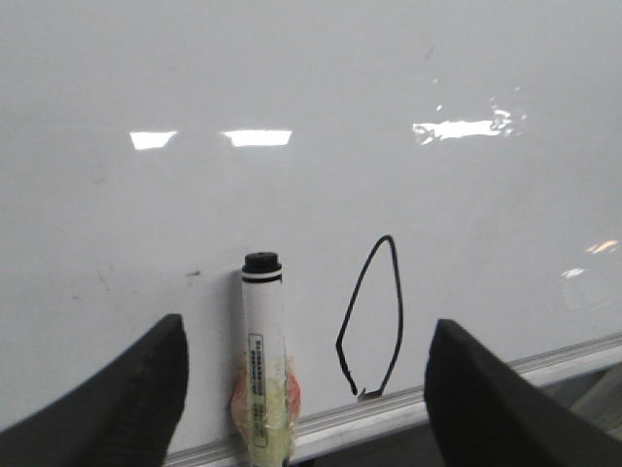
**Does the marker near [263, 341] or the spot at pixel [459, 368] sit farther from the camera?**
That would be the marker near [263, 341].

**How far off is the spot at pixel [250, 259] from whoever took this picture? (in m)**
Looks like 0.181 m.

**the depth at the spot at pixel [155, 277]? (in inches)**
It's 7.3 in away.

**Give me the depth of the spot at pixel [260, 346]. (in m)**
0.183 m or so.

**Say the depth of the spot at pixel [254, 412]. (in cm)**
I'd say 18.8 cm.

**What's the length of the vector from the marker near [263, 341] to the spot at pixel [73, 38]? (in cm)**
About 12.5 cm, straight-line.

